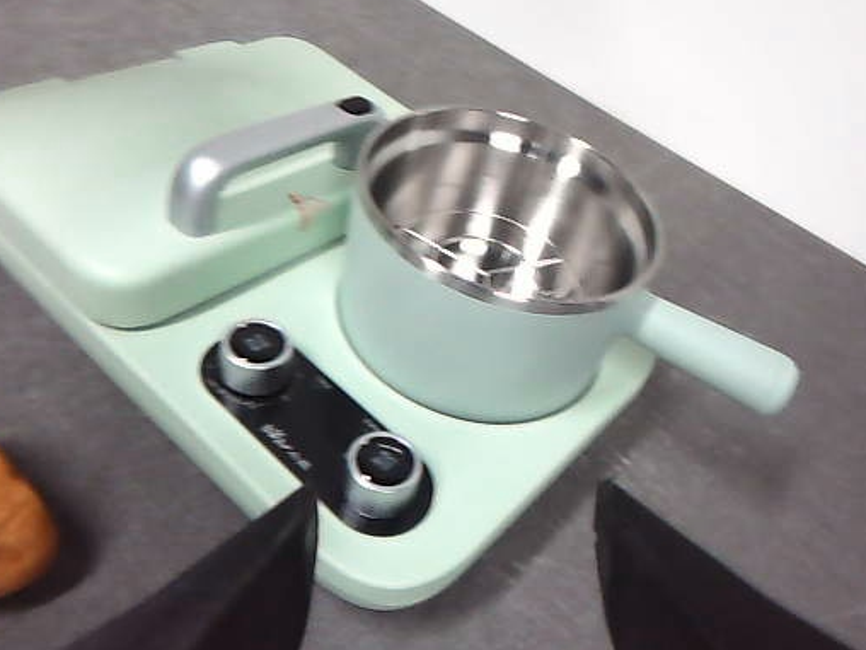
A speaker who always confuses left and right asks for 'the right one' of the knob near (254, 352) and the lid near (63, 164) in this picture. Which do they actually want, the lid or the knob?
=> the lid
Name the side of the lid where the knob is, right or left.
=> right
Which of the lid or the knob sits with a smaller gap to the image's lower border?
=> the knob
